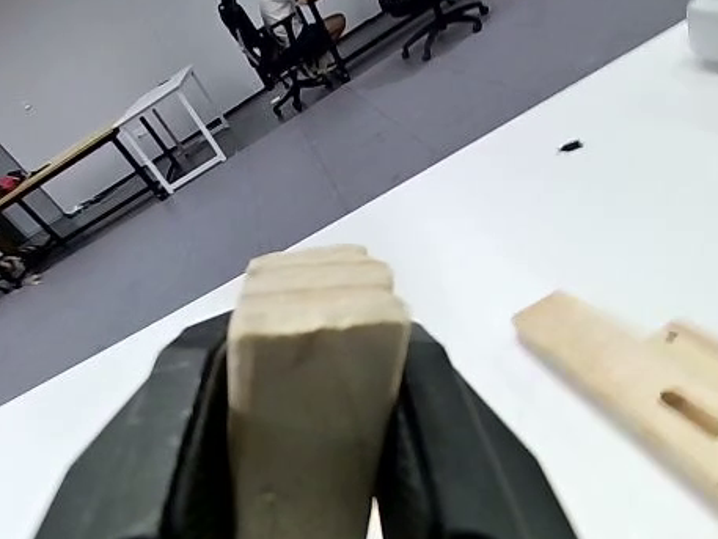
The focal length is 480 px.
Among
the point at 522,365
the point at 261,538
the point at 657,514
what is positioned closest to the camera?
the point at 261,538

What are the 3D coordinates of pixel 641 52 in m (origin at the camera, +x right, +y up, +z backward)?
(0.275, 0.212, -0.494)

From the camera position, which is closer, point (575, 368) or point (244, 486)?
point (244, 486)

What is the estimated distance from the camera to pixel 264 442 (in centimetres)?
6.6

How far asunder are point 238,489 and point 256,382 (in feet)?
0.061

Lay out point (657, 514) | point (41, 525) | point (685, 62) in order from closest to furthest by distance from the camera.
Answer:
point (41, 525), point (657, 514), point (685, 62)

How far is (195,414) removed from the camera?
61 mm

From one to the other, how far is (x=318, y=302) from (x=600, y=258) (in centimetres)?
31.3

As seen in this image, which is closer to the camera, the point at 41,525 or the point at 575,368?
the point at 41,525

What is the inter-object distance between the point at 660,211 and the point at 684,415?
0.530 ft

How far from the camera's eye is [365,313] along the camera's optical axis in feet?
0.209

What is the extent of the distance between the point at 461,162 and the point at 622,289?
9.08 inches

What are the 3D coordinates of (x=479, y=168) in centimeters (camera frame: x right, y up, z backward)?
(11.6, 9.7, -47.2)

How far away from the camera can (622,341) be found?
0.887ft

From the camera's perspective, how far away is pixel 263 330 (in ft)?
0.201

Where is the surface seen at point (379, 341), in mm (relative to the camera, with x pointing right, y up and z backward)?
(3, -10, -63)

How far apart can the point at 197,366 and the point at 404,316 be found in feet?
0.103

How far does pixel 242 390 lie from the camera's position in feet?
0.208

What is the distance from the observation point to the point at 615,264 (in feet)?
1.061

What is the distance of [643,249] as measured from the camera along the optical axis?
0.323 meters

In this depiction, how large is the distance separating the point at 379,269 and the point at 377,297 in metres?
0.011

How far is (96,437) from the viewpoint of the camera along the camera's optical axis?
0.059m
